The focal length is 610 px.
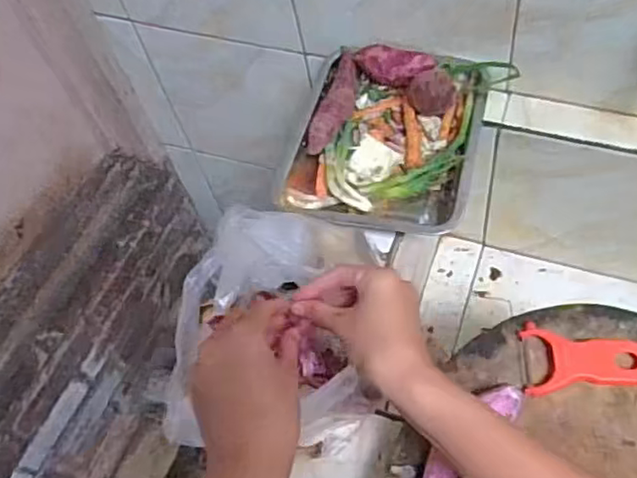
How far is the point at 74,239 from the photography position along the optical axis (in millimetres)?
1165

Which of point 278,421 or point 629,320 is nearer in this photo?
point 278,421

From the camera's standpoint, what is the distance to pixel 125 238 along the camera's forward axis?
1247mm

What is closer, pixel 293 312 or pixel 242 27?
pixel 293 312

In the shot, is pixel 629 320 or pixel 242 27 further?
pixel 242 27

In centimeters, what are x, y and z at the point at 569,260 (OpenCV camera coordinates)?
(38.6, 3.3, 90.1)

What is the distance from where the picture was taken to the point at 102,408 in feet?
4.242

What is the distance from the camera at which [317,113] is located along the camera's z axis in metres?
0.756

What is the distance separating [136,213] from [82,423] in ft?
1.375

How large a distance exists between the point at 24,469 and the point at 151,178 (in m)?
0.571

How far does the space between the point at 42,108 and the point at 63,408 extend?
0.542 metres

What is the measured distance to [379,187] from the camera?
71.4cm

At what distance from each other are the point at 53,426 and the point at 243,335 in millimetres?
959

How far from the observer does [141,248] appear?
129.7 centimetres

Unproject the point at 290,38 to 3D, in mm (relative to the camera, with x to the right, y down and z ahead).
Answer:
(-37, -286, 885)

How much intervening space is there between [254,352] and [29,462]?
962 millimetres

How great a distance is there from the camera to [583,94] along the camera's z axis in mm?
756

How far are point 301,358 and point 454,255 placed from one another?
513 millimetres

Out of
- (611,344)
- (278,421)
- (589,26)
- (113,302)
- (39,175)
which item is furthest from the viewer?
(113,302)

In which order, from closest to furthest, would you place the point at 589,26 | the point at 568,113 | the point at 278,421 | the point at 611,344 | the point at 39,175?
the point at 278,421 < the point at 611,344 < the point at 589,26 < the point at 568,113 < the point at 39,175

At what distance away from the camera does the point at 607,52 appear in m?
0.701

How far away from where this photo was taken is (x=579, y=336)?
0.545m

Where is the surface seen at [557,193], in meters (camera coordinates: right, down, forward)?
(0.345, -0.065, 0.847)
